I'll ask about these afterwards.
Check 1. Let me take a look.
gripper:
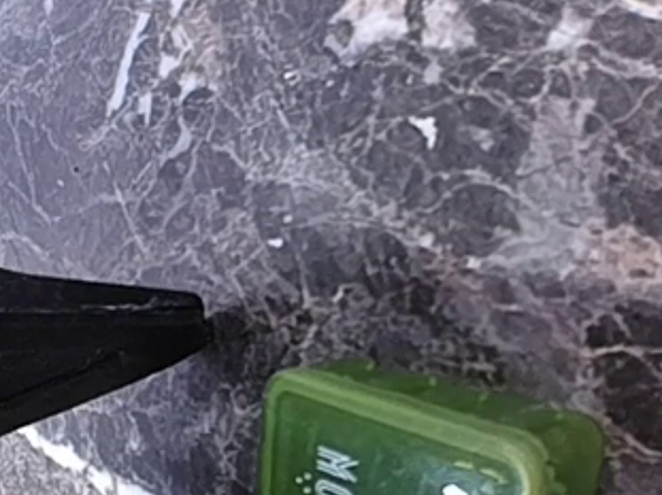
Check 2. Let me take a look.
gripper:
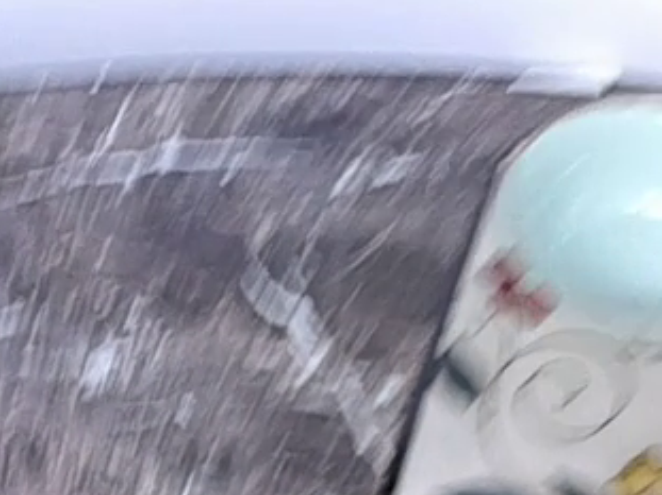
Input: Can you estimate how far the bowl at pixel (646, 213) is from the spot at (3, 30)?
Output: 58.4 centimetres
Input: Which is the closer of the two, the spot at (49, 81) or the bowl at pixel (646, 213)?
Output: the bowl at pixel (646, 213)
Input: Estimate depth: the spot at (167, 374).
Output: 36.2 centimetres
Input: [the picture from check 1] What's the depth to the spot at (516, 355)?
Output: 9.5 centimetres
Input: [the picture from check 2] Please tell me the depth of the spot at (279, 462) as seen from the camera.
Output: 31.2 centimetres
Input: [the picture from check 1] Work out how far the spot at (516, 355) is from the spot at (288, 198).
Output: 4.9 centimetres
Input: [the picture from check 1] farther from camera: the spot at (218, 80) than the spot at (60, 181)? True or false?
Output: false
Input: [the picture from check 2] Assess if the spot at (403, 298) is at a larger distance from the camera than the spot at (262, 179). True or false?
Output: false
